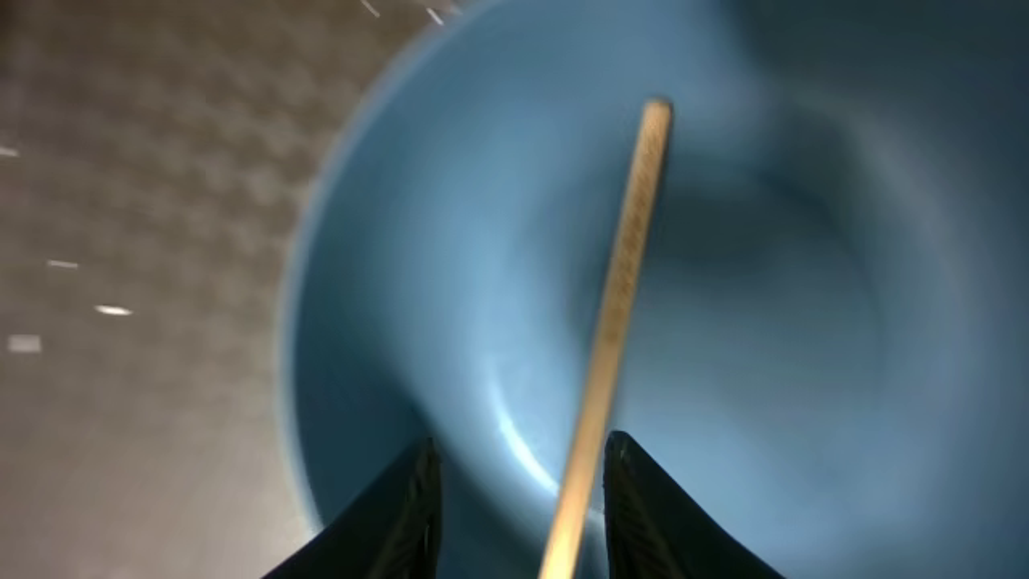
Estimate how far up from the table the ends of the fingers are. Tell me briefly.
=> I'd estimate 72 mm.
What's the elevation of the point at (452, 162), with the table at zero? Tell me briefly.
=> Its height is 23 mm.
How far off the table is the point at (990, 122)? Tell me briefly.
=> It's 31 mm up.
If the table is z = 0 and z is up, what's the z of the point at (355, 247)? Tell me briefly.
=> Its height is 35 mm.
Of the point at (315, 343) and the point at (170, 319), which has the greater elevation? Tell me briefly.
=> The point at (315, 343) is higher.
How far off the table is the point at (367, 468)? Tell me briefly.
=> It's 30 mm up.
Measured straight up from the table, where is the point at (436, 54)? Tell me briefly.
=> It's 47 mm up.
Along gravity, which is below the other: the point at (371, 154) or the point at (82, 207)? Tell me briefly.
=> The point at (82, 207) is lower.
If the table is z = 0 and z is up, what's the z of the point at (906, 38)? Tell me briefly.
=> It's 34 mm up.
